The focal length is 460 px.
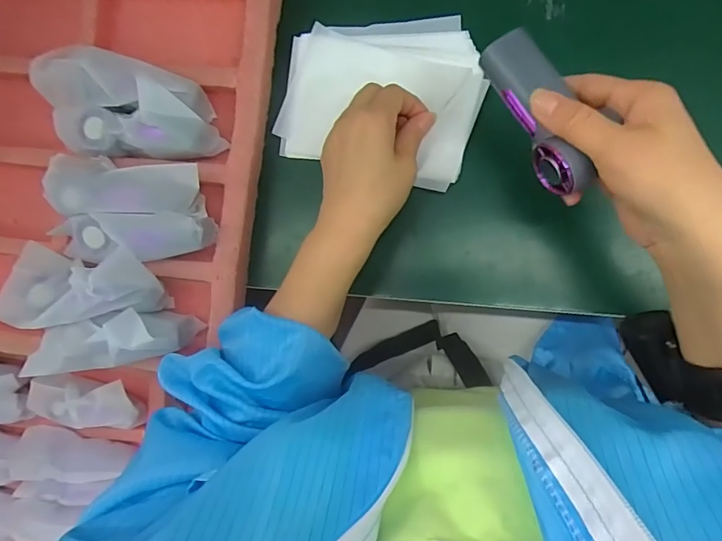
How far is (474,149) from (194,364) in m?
0.276

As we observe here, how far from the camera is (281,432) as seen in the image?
10.22 inches

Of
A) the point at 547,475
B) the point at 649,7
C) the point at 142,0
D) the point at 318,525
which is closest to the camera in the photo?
the point at 547,475

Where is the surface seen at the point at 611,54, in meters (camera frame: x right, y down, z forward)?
(0.205, -0.177, 0.376)

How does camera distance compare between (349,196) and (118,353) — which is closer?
(349,196)

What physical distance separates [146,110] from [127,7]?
12.7cm

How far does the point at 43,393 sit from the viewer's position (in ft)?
1.822

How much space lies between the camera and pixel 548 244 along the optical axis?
419 mm

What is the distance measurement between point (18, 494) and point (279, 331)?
479 mm

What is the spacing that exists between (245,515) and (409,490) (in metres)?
0.078

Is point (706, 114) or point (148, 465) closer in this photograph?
point (148, 465)

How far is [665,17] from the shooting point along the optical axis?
0.362 m

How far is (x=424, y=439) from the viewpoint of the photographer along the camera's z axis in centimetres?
24.6

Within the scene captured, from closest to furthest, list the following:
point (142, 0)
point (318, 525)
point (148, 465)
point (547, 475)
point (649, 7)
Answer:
point (547, 475), point (318, 525), point (148, 465), point (649, 7), point (142, 0)

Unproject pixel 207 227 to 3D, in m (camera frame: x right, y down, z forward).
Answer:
(-0.128, -0.036, 0.383)

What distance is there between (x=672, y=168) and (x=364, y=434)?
8.33 inches

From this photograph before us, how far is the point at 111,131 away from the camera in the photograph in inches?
14.65

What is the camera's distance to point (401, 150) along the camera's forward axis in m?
0.341

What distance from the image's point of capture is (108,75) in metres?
0.355

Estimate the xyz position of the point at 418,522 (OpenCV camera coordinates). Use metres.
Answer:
(0.025, 0.113, 0.205)

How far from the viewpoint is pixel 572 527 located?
16.8 cm

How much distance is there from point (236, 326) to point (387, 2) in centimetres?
29.8

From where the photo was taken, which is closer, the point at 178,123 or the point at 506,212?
the point at 178,123
